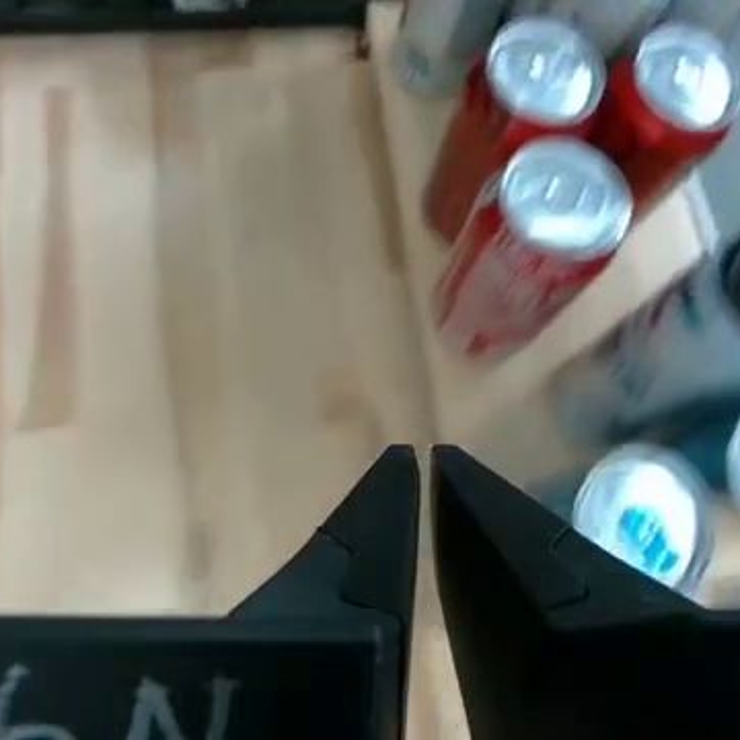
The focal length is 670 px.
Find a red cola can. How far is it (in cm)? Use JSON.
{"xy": [543, 235], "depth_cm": 27.3}
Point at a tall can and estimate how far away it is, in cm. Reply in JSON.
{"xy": [428, 54], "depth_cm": 40.4}
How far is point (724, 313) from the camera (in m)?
0.239
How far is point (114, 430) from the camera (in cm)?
38.8
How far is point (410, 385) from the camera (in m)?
0.423
